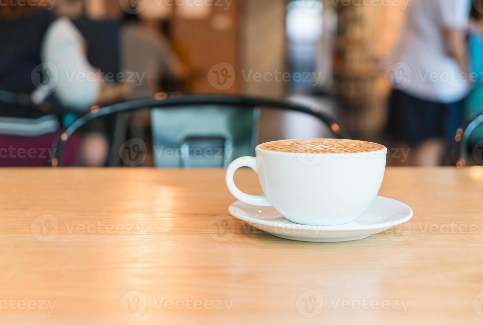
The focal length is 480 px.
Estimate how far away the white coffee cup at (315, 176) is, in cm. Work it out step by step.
Edges: (225, 181), (382, 181)
Actual span: about 12.6 cm
Apparent span = 382 - 225 = 157 px
Depth = focal length * actual span / apparent span = 480 * 12.6 / 157 = 38.5 cm
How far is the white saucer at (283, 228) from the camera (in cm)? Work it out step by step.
Edges: (231, 215), (412, 209)
Actual span: about 14.7 cm
Apparent span = sqrt((412 - 231)^2 + (215 - 209)^2) = 181 px
Depth = focal length * actual span / apparent span = 480 * 14.7 / 181 = 39.0 cm
